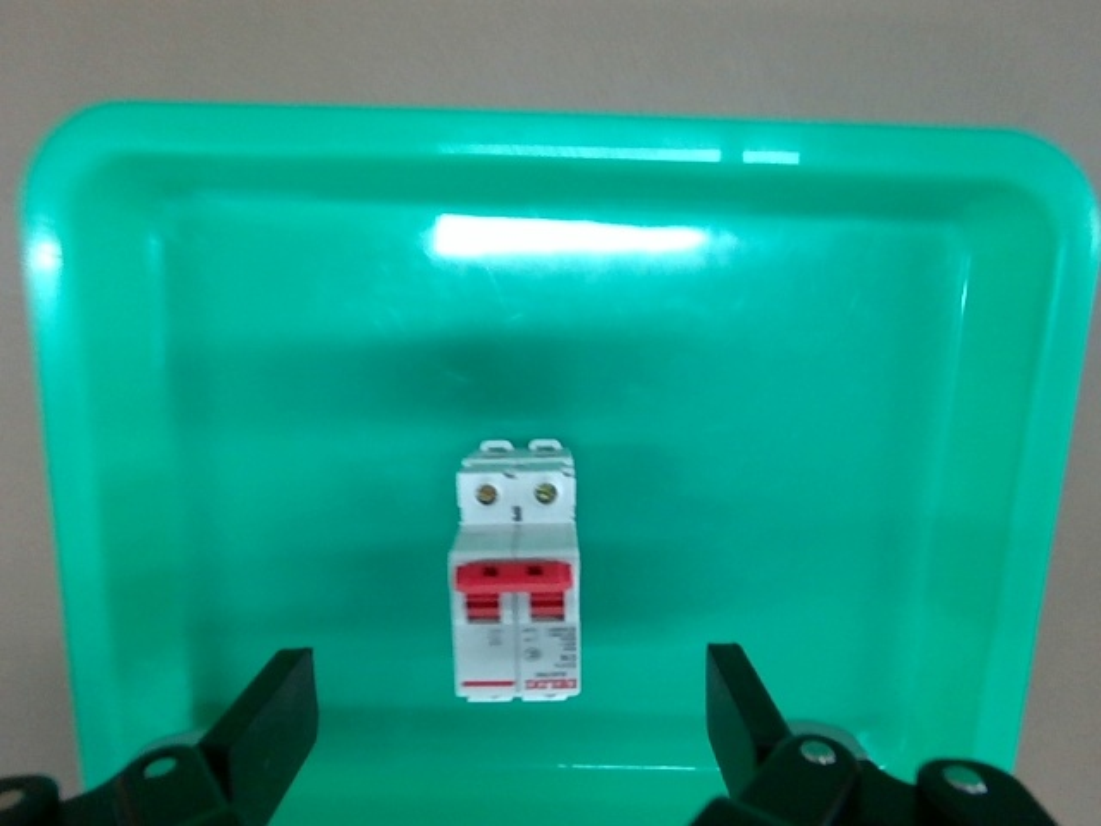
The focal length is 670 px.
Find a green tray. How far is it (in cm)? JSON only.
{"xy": [797, 339], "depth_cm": 23.5}
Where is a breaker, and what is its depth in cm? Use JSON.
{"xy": [513, 560], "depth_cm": 18.2}
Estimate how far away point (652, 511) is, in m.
0.247
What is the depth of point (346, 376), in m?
0.237
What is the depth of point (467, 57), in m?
0.218
